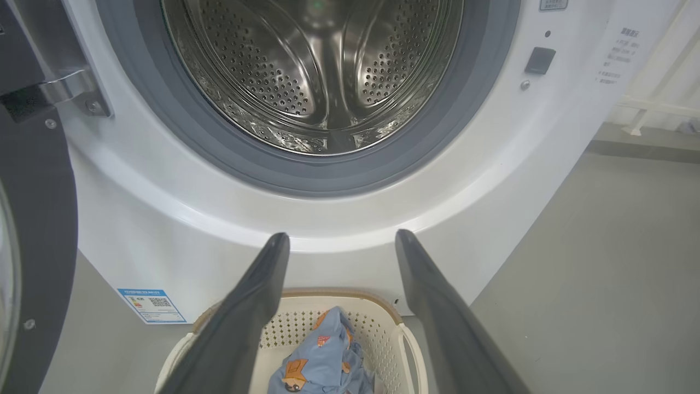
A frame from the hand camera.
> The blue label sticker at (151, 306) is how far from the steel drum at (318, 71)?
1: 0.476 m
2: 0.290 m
1
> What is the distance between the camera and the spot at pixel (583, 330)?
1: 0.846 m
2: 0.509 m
2
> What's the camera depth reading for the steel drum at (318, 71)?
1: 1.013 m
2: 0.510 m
2
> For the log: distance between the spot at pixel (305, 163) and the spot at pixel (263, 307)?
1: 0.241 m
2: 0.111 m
1
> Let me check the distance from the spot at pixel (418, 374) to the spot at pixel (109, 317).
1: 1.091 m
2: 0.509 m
2
